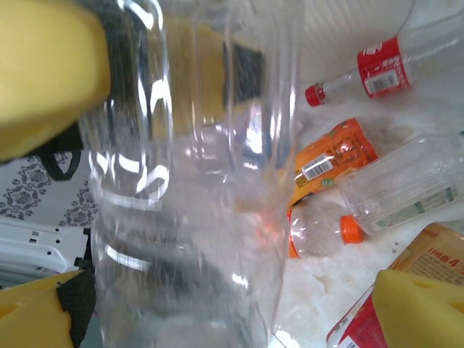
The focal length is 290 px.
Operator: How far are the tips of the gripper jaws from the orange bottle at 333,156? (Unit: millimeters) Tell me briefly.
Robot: I estimate 257 mm.
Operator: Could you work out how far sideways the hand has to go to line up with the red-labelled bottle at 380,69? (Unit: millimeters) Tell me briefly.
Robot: Looks like 172 mm right.
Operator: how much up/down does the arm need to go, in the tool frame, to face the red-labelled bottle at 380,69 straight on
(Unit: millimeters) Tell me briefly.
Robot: That's 43 mm up, gripper frame.
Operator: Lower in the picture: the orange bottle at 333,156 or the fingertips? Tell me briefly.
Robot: In the picture, the fingertips appear lower than the orange bottle at 333,156.
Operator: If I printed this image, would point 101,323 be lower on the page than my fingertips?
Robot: Yes.
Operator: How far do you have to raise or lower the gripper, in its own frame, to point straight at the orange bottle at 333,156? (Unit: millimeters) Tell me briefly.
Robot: The gripper should go 44 mm down.
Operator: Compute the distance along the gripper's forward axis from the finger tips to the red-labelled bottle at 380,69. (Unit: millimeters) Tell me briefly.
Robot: 278 mm along the approach axis.
